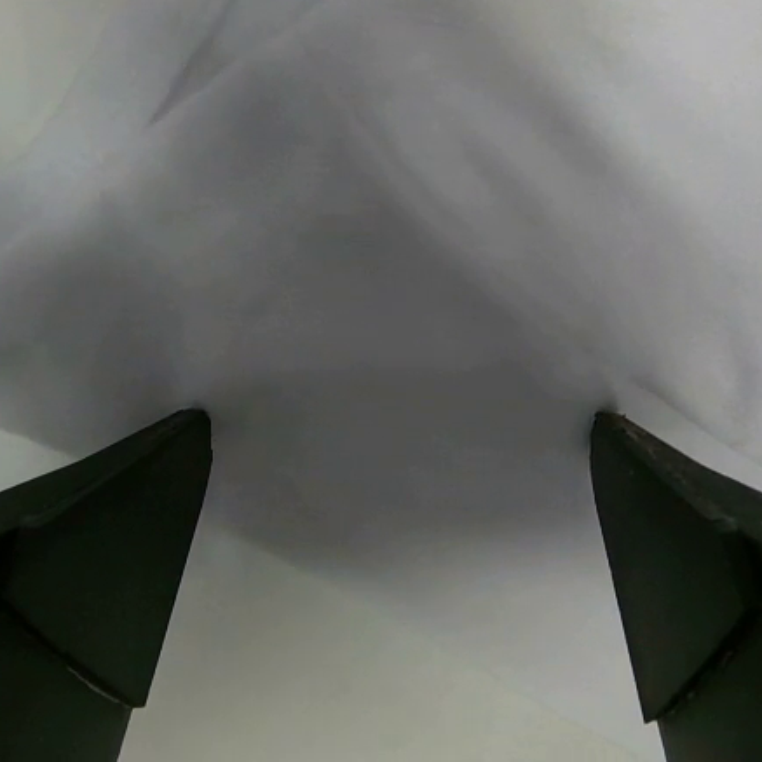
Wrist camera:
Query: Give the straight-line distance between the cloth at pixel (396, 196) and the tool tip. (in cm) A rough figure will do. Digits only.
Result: 5
